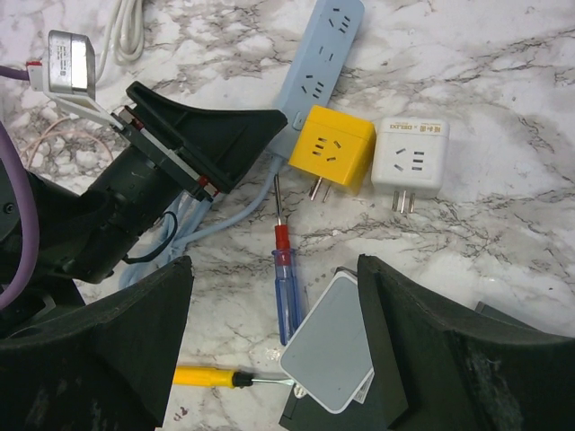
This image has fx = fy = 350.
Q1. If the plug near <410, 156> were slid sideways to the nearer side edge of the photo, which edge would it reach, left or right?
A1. right

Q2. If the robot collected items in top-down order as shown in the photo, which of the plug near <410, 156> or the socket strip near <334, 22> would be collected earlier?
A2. the socket strip

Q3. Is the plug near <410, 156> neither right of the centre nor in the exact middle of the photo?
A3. no

